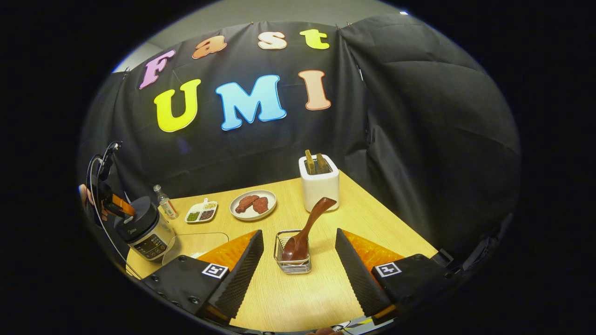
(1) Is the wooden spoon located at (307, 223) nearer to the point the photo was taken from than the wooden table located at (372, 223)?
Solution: Yep
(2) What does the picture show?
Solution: A gripper's two jaws reach over a wooden table with a brown spoon in a small rack, a plate of food, a white utensil holder and a cooker, in front of a black curtain with colourful letters.
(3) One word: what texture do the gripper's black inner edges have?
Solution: Ridged
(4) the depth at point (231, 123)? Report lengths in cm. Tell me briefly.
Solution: It's roughly 66.1 centimetres from the lens.
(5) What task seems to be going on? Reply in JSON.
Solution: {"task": "picking up or placing the brown spoon"}
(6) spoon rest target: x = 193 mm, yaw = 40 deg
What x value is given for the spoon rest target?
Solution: The x value given is 193 mm.
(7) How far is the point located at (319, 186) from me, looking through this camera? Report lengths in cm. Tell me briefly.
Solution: Approximately 44.0 centimetres.
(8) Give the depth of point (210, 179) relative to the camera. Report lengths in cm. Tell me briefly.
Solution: I'd estimate 71.6 centimetres.
